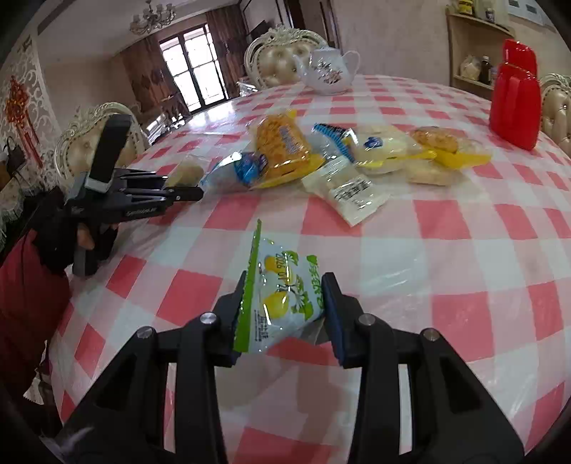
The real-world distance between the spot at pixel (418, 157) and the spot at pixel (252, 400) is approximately 26cm.
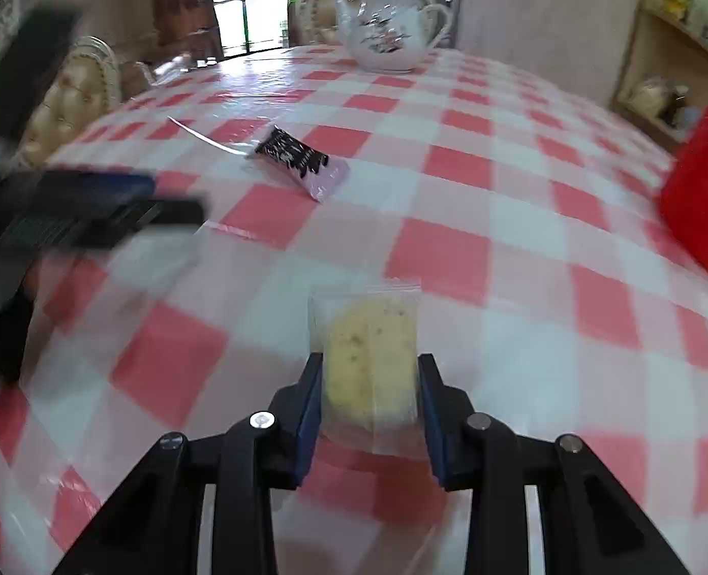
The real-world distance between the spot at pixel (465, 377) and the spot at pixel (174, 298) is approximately 15cm.
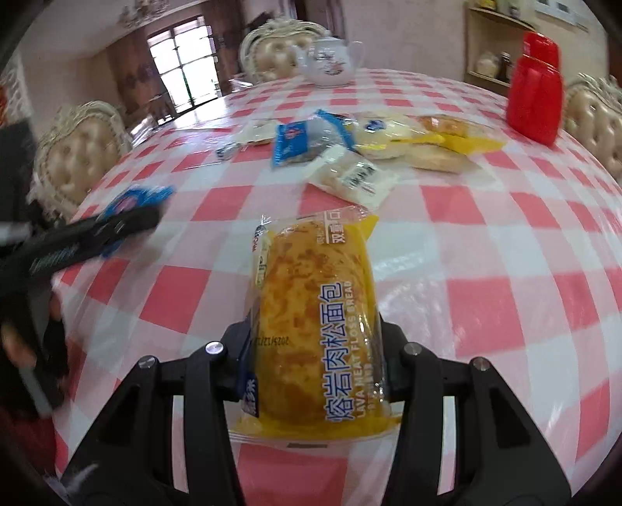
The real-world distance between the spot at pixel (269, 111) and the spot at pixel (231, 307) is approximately 42cm.
